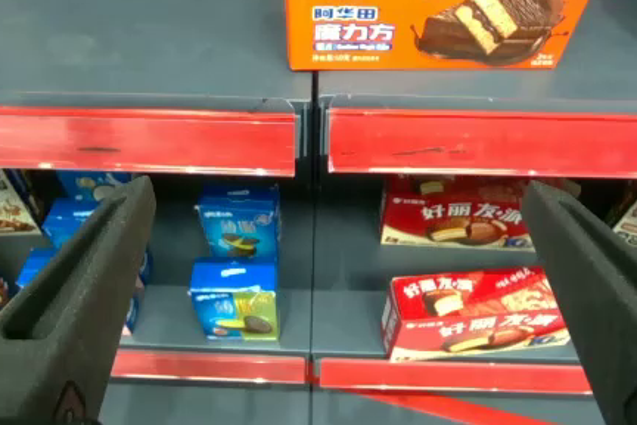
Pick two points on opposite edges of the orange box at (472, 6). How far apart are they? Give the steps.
Physical size: about 17.2 cm
Opposite edges: (286, 6), (584, 6)
Size in pixels = 584 - 286 = 298 px
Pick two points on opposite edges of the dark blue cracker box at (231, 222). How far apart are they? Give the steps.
Physical size: about 9.7 cm
Opposite edges: (201, 222), (279, 222)
Size in pixels = 279 - 201 = 78 px
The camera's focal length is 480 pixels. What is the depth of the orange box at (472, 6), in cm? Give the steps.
Depth = focal length * physical size / size in pixels = 480 * 17.2 / 298 = 27.7 cm
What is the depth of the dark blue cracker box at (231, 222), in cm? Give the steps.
Depth = focal length * physical size / size in pixels = 480 * 9.7 / 78 = 59.7 cm
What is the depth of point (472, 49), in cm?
30.1
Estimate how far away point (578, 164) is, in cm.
30.1
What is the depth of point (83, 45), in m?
0.34
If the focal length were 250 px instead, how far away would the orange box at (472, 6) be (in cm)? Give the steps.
Depth = focal length * physical size / size in pixels = 250 * 17.2 / 298 = 14.4 cm
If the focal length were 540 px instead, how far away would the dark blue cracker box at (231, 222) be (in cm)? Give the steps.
Depth = focal length * physical size / size in pixels = 540 * 9.7 / 78 = 67.2 cm
